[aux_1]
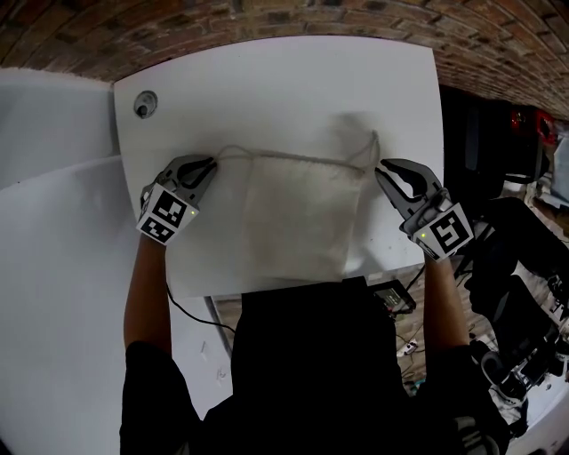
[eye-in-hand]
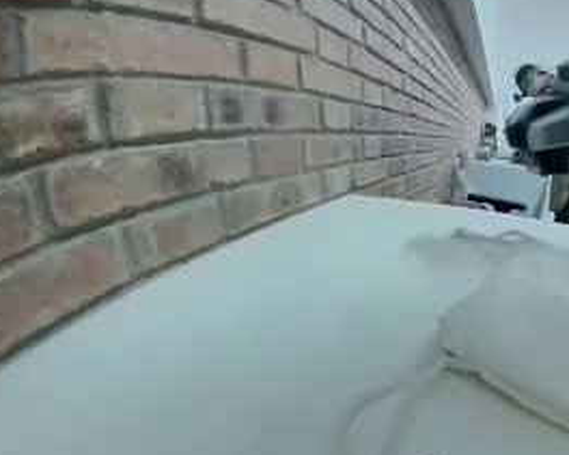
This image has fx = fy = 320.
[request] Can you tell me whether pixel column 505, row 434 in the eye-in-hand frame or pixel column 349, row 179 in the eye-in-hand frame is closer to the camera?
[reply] Of pixel column 505, row 434 in the eye-in-hand frame and pixel column 349, row 179 in the eye-in-hand frame, the lower depth value goes to pixel column 505, row 434 in the eye-in-hand frame.
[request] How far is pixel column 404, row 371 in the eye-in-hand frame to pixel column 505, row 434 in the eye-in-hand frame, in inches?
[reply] Pixel column 505, row 434 in the eye-in-hand frame lies at a distance from pixel column 404, row 371 in the eye-in-hand frame of about 2.5 inches.
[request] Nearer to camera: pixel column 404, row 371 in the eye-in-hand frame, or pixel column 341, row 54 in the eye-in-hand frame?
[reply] Looking at pixel column 404, row 371 in the eye-in-hand frame and pixel column 341, row 54 in the eye-in-hand frame, the camera sits closer to pixel column 404, row 371 in the eye-in-hand frame.
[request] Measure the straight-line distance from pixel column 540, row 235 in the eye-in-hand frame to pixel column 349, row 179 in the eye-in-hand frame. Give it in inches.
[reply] A straight line from pixel column 540, row 235 in the eye-in-hand frame to pixel column 349, row 179 in the eye-in-hand frame would be 15.1 inches long.
